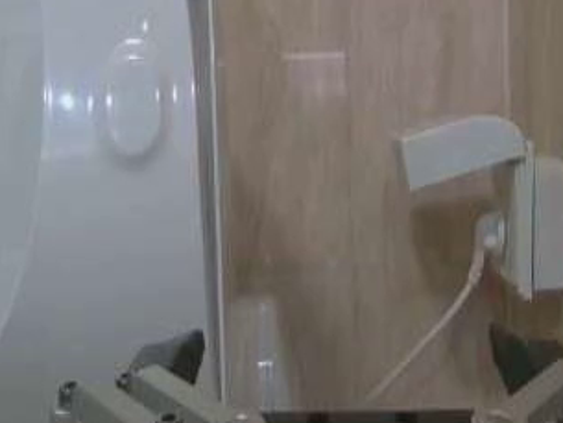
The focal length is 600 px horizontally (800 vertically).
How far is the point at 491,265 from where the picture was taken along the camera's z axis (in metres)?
0.68

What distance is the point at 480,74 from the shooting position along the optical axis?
0.68 m

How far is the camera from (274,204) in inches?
26.75

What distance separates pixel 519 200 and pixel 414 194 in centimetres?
12.6

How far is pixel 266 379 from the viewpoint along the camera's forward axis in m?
0.68

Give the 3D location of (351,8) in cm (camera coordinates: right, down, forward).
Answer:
(8.2, -17.5, 67.7)

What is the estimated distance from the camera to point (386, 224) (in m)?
0.68

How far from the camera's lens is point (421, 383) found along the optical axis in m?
0.68

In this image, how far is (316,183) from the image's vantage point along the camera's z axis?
68.0cm

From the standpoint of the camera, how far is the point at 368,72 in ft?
2.23

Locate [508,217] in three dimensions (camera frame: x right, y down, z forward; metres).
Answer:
(0.243, 0.005, 0.625)

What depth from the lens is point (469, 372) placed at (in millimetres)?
681

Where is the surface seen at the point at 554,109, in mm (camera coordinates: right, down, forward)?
(237, -66, 499)
